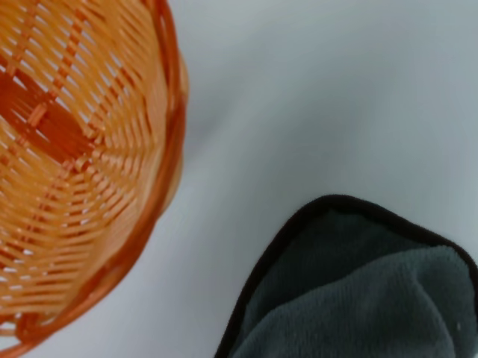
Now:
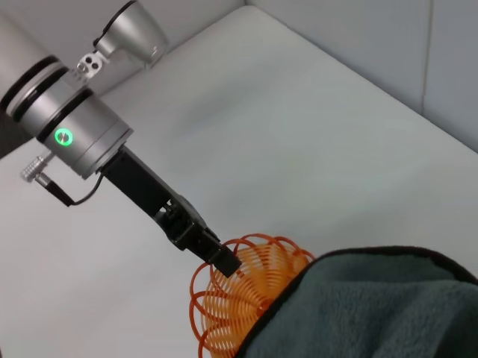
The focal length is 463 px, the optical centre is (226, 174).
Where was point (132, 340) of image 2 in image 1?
out of view
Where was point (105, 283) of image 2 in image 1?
out of view
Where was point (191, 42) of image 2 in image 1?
out of view
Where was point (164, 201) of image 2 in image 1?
out of view
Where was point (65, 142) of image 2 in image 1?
out of view
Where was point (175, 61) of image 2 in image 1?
out of view
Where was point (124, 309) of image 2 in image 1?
out of view
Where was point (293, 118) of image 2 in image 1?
out of view
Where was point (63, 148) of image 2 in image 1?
out of view
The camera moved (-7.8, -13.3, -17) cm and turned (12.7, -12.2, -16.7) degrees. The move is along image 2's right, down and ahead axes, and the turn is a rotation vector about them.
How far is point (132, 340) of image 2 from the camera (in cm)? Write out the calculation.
In image 1: out of view, so can't triangulate
Depth by eye ≈ 48.3 cm
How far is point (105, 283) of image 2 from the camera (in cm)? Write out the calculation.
In image 1: out of view, so can't triangulate
Depth by eye ≈ 51.1 cm
